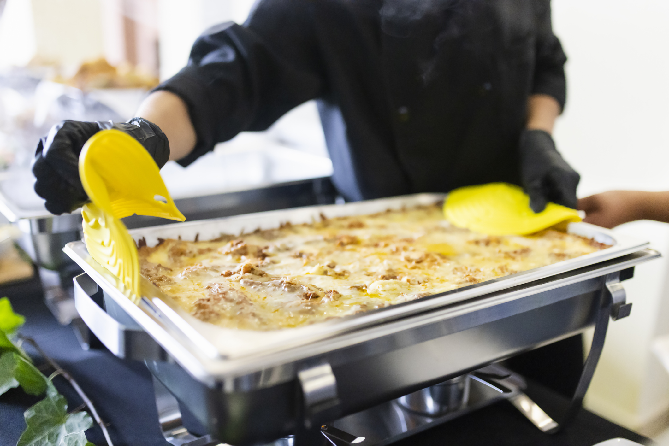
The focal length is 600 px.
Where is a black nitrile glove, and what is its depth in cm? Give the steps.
Pixel: (68, 152)
Edge pixels: (35, 182), (157, 126)
Apparent span = √((157 − 35)² + (182 − 126)²) = 134 px
Physical span ≈ 14.0 cm
Distance from the camera = focal length × physical span ÷ apparent span = 600 × 14.0 ÷ 134 = 62.7 cm
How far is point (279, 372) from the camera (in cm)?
52.5
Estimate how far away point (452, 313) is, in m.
0.609
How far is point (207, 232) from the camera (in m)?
0.846
